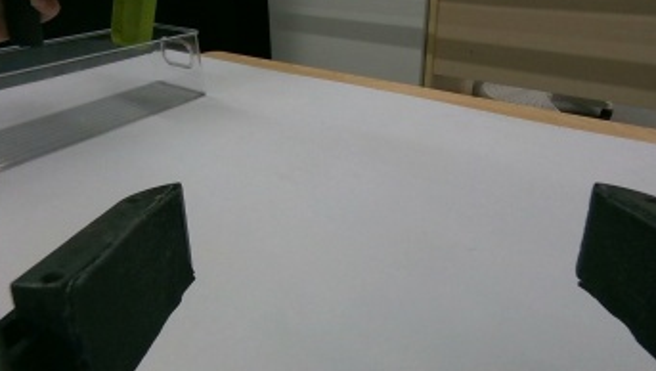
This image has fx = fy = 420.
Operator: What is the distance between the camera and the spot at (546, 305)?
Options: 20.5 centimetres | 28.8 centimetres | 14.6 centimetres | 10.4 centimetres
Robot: 20.5 centimetres
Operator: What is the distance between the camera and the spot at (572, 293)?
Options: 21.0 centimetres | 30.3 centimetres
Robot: 21.0 centimetres
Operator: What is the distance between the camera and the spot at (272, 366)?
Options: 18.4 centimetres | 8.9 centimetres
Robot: 18.4 centimetres
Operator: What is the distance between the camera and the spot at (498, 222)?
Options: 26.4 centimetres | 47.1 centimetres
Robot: 26.4 centimetres
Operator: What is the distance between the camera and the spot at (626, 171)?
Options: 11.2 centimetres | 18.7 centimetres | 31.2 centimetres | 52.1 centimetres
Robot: 31.2 centimetres
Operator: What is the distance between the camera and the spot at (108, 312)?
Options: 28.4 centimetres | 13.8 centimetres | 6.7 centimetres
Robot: 6.7 centimetres
